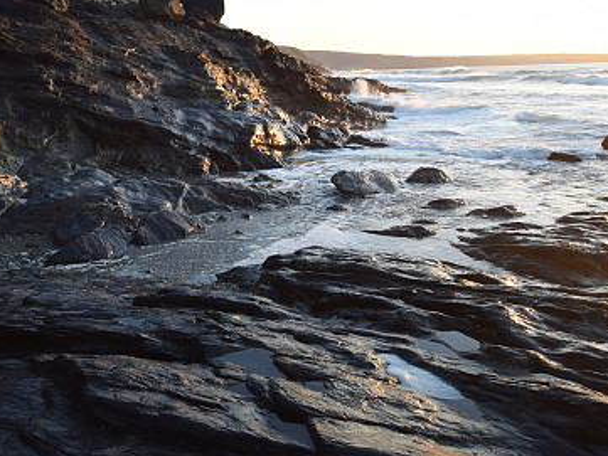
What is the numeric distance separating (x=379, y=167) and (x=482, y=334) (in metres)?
11.6

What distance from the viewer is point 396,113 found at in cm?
3444

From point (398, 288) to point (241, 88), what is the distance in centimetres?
1514

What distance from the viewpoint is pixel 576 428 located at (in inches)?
186

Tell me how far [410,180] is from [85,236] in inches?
359

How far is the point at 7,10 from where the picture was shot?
1452 centimetres

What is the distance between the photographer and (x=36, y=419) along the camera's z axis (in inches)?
152

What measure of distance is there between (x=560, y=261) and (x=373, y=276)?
2995mm

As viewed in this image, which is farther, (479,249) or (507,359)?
(479,249)

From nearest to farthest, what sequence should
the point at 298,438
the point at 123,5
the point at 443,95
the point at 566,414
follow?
the point at 298,438, the point at 566,414, the point at 123,5, the point at 443,95

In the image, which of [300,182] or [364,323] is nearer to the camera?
[364,323]

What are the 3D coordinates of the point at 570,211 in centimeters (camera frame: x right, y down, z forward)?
(474, -34, 1224)

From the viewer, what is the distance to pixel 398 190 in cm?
1423

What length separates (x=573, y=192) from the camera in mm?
14168

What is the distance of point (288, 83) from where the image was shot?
2585 cm

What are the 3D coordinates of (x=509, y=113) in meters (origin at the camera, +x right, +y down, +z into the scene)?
(9.37, -5.48, 30.68)

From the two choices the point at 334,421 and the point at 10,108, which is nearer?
the point at 334,421

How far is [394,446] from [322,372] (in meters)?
0.93

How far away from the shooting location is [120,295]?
6.43m

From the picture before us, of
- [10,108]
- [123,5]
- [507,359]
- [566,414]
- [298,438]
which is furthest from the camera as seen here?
[123,5]

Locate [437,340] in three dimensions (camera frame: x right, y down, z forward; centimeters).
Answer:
(119, 105, 608)

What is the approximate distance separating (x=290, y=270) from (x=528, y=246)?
3679 mm

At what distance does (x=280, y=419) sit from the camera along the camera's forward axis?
4248mm
